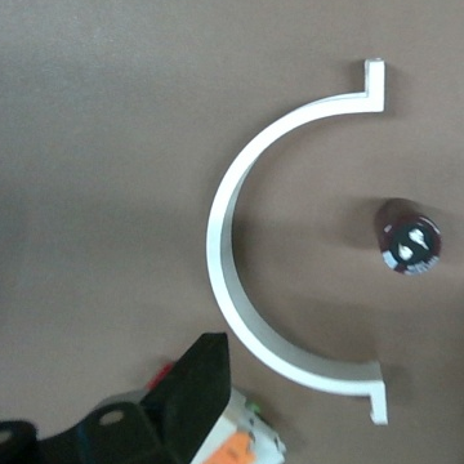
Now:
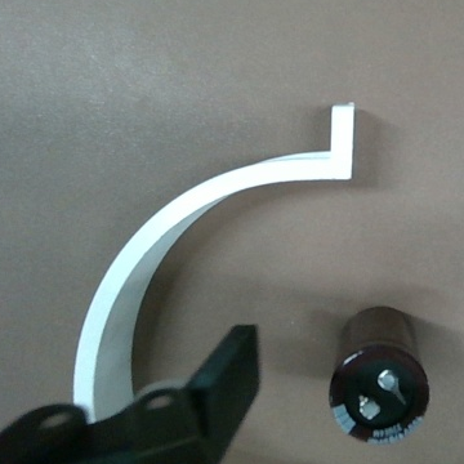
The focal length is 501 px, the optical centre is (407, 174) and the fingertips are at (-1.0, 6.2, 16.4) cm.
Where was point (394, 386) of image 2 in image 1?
[420, 239]
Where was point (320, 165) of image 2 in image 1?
[361, 102]
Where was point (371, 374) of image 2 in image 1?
[406, 232]
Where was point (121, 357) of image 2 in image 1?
[229, 240]
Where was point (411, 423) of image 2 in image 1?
[430, 260]
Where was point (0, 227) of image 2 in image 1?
[133, 153]
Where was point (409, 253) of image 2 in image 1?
[418, 161]
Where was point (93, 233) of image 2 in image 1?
[199, 156]
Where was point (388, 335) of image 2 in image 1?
[413, 210]
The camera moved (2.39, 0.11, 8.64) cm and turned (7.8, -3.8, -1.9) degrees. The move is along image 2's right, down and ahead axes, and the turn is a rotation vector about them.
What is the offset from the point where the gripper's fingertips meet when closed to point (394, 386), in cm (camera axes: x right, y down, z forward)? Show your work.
Same point in image 1: (420, 239)
Lens distortion: small
Corrected for the turn = (420, 239) rotated by (-7.8, 3.8, 1.9) degrees = (451, 311)
Shift in y = 311 - 386 = -75 px
Pixels from centre = 311 - 174 = 137 px
Depth = (focal length × move down - pixels from centre × move ahead) / shift = (501 × 0.11 - 137 × 8.64) / (-75) = (55.11 - 1183.68) / (-75) = -1128.57 / (-75) = 15.0 cm
Right of the camera = (x - centre x) × depth / focal length = (394 - 407) × 15.0 / 501 = -0.4 cm
Down from the camera = (y - centre y) × depth / focal length = (386 - 174) × 15.0 / 501 = 6.3 cm
From the fingertips = (right, down, depth) - fingertips = (-0.4, 6.3, 15.0) - (-1.0, 6.2, 16.4) = (0.6, 0.1, -1.4) cm
Between the fingers? yes
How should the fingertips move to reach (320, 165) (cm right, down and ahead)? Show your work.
Same point in image 1: (361, 102)
Lens distortion: small
Corrected for the turn = (361, 102) rotated by (-7.8, 3.8, 1.9) degrees = (396, 170)
Shift in x = 396 - 320 = 76 px
Pixels from centre = 396 - 407 = -11 px
Depth = (focal length × move right - pixels from centre × move ahead) / shift = (501 × 2.39 - (-11) × 8.64) / 76 = (1197.39 - (-95.04)) / 76 = 1292.43 / 76 = 17.0 cm
Right of the camera = (x - centre x) × depth / focal length = (320 - 407) × 17.0 / 501 = -3.0 cm
Down from the camera = (y - centre y) × depth / focal length = (165 - 174) × 17.0 / 501 = -0.3 cm
From the fingertips = (right, down, depth) - fingertips = (-3.0, -0.3, 17.0) - (-1.0, 6.2, 16.4) = (-2.0, -6.5, 0.6) cm
Between the fingers? no
